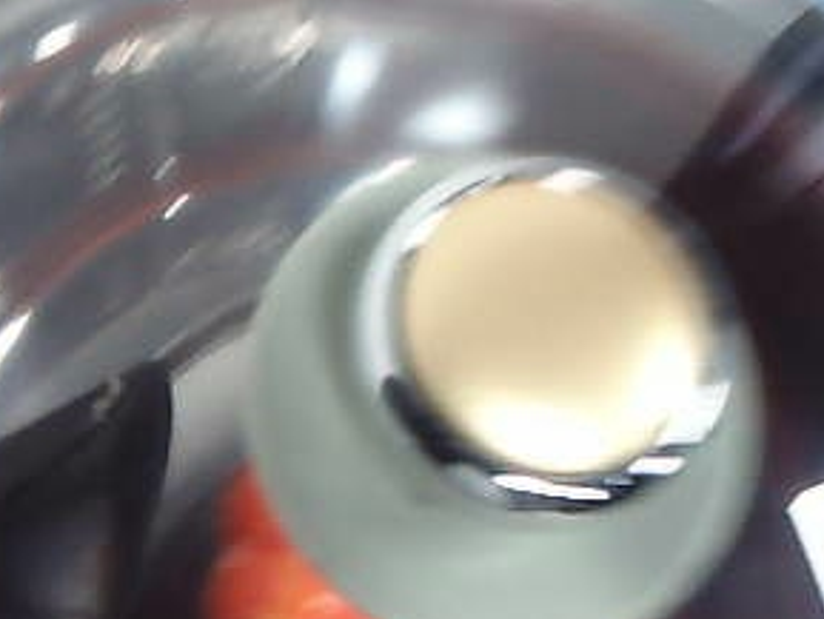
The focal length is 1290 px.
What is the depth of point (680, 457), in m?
0.155
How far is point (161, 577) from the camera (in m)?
0.246
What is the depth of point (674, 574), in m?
0.171
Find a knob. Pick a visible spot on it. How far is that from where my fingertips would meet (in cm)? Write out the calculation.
Where the fingertips would meet: at (573, 397), depth ≈ 13.3 cm
Knob: at (511, 403), depth ≈ 15.2 cm
Ahead = object depth - fingertip depth = 15.2 - 13.3 = 1.9 cm
Right of the fingertips ≈ -0.7 cm
Down from the fingertips ≈ 0.5 cm
Straight-line distance = √(ahead² + right² + down²) = √(1.9² + (-0.7)² + 0.5²) = 2.1 cm
